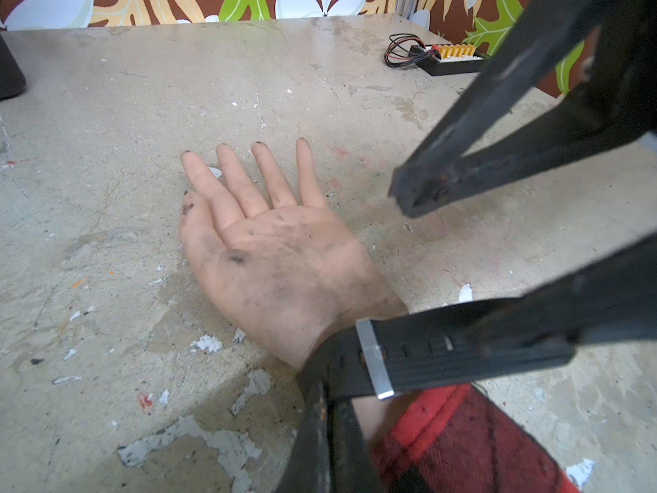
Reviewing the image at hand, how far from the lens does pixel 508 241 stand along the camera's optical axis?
0.237m

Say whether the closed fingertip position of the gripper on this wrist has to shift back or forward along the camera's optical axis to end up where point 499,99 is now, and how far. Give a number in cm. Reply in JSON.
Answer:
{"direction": "back", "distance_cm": 3.2}

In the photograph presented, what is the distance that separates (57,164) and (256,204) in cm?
17.4

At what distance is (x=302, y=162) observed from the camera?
20.2cm

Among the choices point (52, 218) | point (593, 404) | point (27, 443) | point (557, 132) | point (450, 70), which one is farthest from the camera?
point (450, 70)

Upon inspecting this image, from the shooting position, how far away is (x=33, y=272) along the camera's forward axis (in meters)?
0.165

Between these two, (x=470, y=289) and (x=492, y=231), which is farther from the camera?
(x=492, y=231)

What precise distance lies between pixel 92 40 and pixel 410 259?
1.493 feet

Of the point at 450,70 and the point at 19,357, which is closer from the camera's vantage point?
the point at 19,357

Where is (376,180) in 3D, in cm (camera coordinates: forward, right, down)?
(25.9, 4.6, -5.8)

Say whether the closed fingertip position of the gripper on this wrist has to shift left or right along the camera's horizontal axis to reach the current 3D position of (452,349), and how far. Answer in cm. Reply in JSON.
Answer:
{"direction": "right", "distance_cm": 3.6}

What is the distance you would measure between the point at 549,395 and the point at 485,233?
0.392 feet

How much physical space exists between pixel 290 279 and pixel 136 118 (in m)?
0.256

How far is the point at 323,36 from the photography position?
18.38 inches

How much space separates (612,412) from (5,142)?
1.525 ft

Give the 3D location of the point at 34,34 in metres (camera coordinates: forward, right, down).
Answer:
(0.332, -0.353, -0.239)

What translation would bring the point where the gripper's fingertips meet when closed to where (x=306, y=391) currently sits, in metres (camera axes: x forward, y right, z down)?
(0.004, -0.009, 0.000)

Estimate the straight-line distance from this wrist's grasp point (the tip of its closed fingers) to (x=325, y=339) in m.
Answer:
0.018

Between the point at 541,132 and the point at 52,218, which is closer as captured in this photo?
the point at 541,132

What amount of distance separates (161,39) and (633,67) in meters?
0.482

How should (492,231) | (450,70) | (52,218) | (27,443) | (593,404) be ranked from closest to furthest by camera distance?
1. (27,443)
2. (593,404)
3. (52,218)
4. (492,231)
5. (450,70)

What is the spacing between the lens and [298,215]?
16.3 centimetres

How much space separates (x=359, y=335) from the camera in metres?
0.088

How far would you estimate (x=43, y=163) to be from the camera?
0.704 feet

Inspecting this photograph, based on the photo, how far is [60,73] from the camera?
0.951 feet

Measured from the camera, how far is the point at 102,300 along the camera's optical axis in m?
0.161

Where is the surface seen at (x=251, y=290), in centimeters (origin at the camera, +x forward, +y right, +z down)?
(11.2, -3.1, 1.6)
